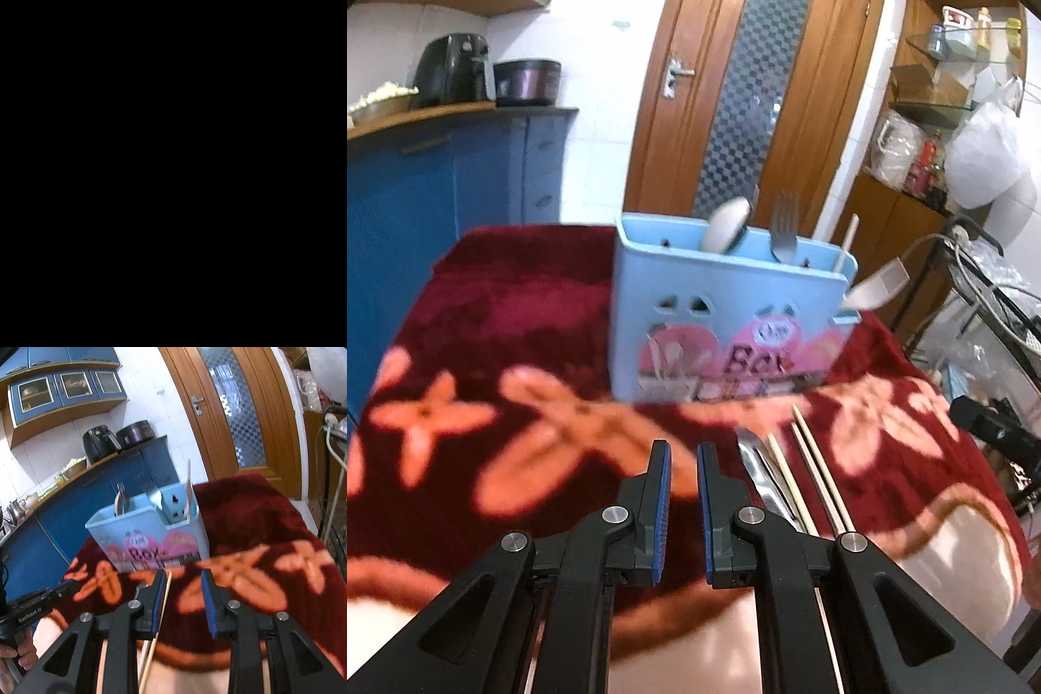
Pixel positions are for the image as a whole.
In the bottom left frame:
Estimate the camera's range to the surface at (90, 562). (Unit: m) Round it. 0.38 m
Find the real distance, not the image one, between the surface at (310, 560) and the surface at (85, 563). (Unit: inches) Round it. 19 in
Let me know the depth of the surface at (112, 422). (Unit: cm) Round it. 145 cm
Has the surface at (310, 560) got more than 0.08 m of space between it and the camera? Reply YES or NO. YES
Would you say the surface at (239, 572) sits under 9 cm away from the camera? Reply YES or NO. NO
